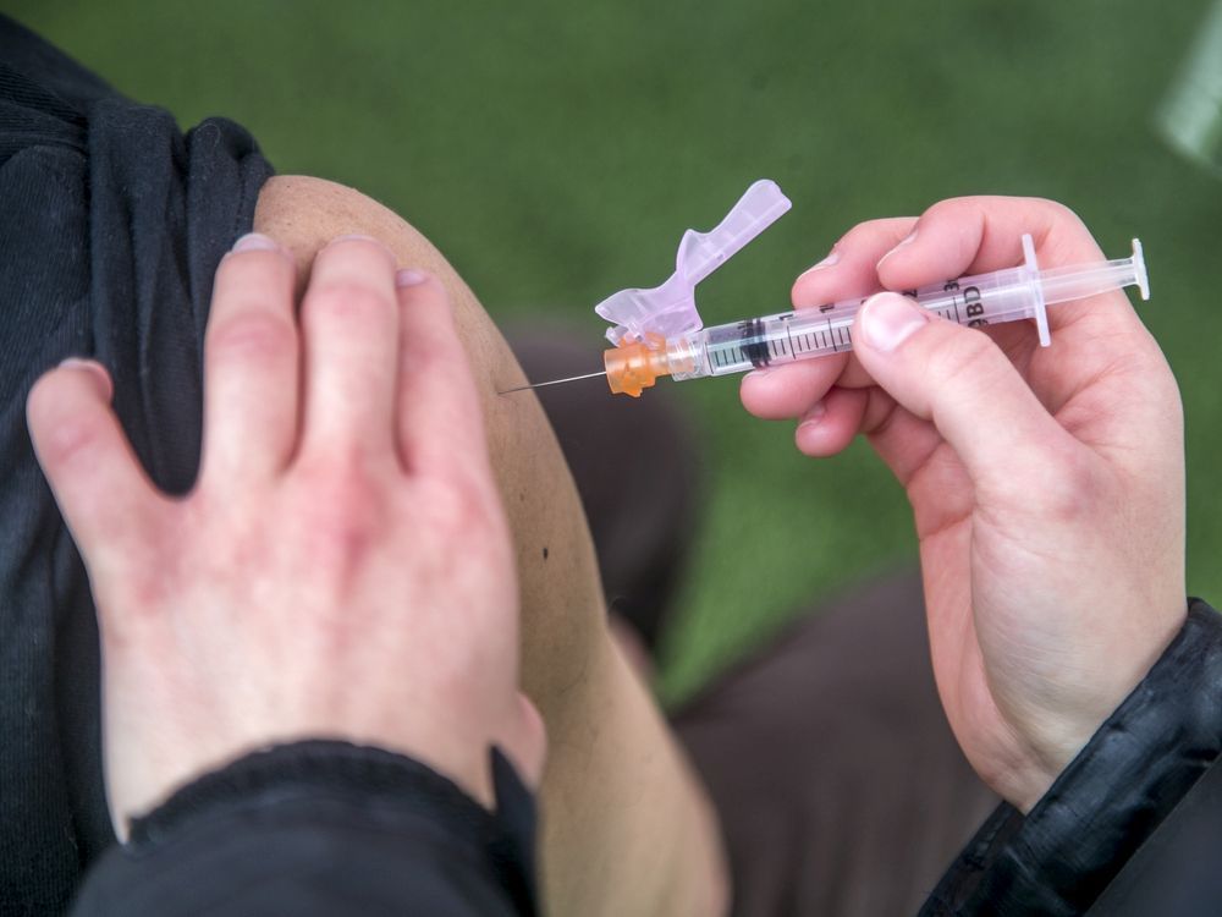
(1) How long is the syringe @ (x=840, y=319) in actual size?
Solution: 0.121 metres
